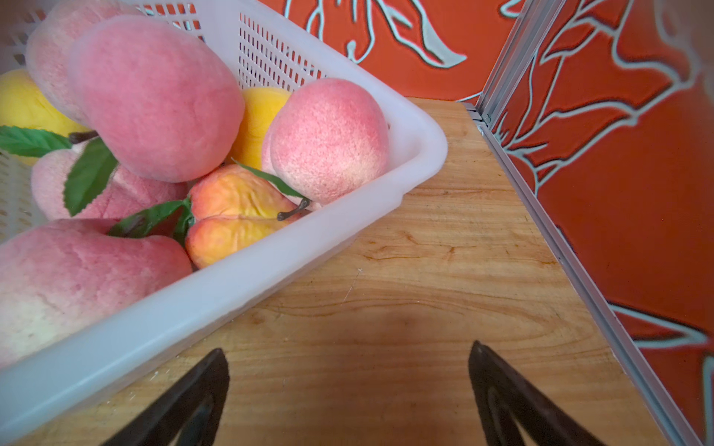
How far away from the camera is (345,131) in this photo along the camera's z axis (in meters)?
0.12

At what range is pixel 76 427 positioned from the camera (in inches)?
5.13

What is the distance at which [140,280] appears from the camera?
0.11 m

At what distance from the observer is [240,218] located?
0.14 metres

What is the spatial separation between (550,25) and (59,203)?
52.9cm

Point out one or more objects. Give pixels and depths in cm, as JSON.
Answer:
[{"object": "piled peaches", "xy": [155, 96], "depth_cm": 10.6}]

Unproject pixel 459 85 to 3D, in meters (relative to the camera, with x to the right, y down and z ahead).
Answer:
(0.189, -0.217, 0.434)

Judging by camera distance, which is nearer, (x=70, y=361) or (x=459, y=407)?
(x=70, y=361)

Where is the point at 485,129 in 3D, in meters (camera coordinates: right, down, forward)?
(0.218, -0.134, 0.402)

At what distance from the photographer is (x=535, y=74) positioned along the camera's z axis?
14.31 inches

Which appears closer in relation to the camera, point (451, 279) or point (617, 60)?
point (451, 279)

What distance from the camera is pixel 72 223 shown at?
111 mm

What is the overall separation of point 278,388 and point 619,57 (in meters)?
0.42

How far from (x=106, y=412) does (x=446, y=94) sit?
0.53 meters

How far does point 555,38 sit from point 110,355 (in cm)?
50.2

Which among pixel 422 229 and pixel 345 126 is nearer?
pixel 345 126

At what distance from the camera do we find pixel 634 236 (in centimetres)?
23.7

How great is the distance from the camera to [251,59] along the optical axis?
27.5 cm
